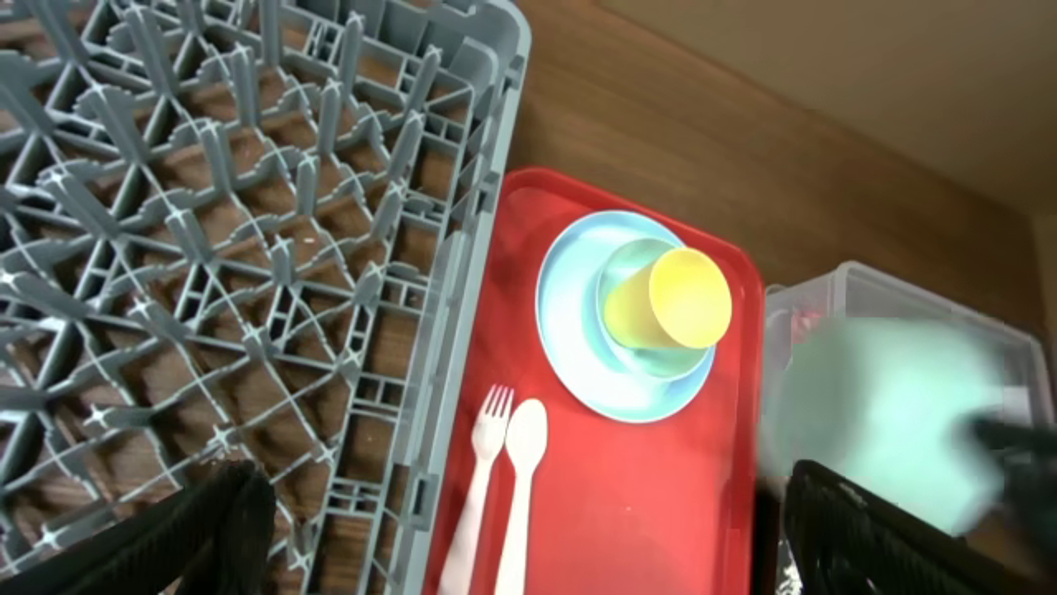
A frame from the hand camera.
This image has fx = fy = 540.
- is the yellow cup narrow enough for a gripper opening of 5 cm?
- nope
- Does the red tray at pixel (639, 523) need to move down or up in the image so that it reaches the light blue plate at pixel (630, 397)?
- up
- Up or down in the image: which way must the red tray at pixel (639, 523) move to reach the yellow cup?
- up
